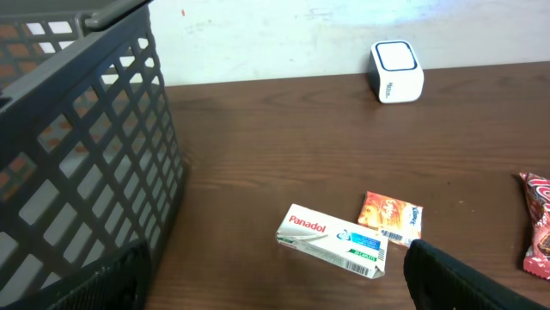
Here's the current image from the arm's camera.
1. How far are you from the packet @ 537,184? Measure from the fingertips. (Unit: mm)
~442 mm
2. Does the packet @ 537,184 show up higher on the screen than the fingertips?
yes
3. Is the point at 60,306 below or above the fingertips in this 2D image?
below
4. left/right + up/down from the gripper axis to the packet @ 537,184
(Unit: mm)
347 mm right and 125 mm down
